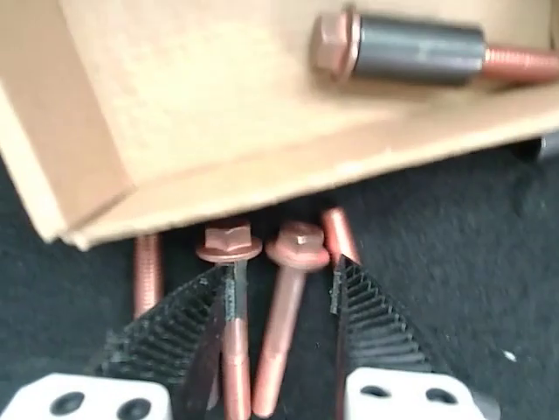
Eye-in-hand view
Operator: Which lies at the greater depth: point (508, 206) or point (174, 355)?
Robot: Point (508, 206).
Operator: how far is point (174, 355) from point (546, 150) in real life
Measure in centimeters. A rough figure will do.
Robot: 12 cm.
Operator: what is distance of point (68, 297) to the camera
Measure in centimeters. A rough figure will do.
Robot: 14 cm.
Operator: In this picture, how far from the camera is point (493, 205)? Measure in centimeters. A rough figure will do.
Robot: 14 cm.
Operator: what is distance of point (52, 324) to the camera
Measure in centimeters. A rough figure will do.
Robot: 14 cm.
Operator: Check whether the distance from the camera to point (546, 150) is below 27 cm. (yes/no)
Robot: Yes.
